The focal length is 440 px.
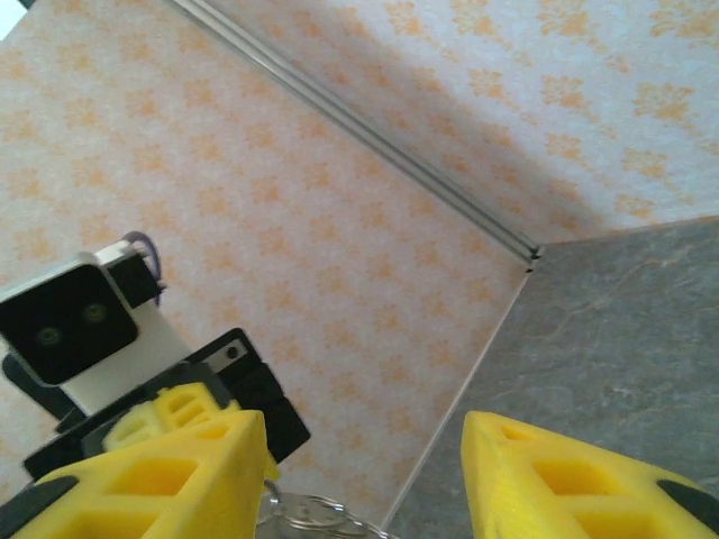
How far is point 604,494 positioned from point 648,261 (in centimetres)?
56.6

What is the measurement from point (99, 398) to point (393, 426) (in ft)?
2.20

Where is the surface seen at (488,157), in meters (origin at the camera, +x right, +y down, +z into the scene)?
(0.189, -0.165, 0.668)

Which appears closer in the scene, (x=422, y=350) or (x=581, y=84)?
(x=581, y=84)

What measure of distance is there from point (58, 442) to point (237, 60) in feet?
2.40

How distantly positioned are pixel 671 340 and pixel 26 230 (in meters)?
0.89

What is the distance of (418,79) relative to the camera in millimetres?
594

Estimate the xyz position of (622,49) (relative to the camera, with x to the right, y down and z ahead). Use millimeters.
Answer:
(227, -189, 381)

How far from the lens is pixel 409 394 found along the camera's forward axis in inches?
31.75

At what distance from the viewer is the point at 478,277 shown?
0.84 m

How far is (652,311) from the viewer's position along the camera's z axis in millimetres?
483

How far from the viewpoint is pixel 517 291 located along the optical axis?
789mm

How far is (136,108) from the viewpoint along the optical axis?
0.73 m

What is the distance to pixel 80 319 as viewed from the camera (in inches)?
7.01

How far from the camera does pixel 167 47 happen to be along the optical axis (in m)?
0.74

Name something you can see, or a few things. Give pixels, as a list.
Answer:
- keyring [318,518]

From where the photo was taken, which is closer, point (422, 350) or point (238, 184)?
point (238, 184)
